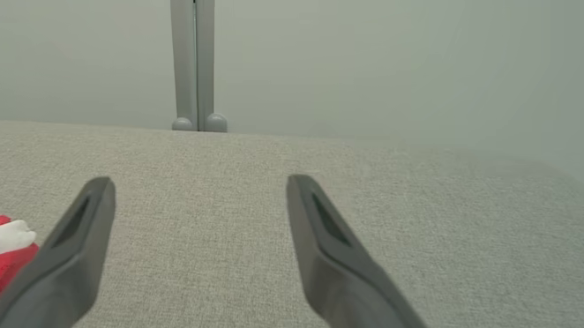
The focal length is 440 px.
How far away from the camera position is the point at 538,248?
13.50 inches

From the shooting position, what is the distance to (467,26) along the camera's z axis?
700mm

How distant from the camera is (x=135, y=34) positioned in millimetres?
667

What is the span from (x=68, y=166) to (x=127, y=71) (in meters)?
0.389

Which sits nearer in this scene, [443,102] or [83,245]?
[83,245]

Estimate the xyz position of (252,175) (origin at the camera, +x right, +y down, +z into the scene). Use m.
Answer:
(-0.033, 0.010, 0.375)

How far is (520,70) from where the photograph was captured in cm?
73.9

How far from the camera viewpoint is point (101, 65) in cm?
69.1

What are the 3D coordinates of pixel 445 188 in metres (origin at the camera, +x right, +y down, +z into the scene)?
(0.122, 0.020, 0.398)

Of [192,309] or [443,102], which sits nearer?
[192,309]

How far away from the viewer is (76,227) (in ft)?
0.272

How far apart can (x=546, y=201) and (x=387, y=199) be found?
0.133 meters

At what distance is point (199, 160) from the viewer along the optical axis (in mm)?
386

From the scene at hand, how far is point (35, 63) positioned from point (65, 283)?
2.484 feet

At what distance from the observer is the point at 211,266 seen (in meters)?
0.272

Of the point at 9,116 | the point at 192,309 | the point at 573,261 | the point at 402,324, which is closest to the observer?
the point at 402,324

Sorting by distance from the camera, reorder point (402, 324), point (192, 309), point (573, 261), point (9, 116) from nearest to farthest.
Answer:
point (402, 324) → point (192, 309) → point (573, 261) → point (9, 116)

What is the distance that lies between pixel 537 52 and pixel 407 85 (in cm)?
18.1

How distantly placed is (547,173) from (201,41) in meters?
0.482

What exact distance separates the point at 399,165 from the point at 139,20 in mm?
468

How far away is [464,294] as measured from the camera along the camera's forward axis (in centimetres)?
29.0

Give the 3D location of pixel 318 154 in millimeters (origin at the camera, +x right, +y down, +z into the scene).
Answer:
(23, -9, 423)

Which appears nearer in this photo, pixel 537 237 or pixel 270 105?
pixel 537 237
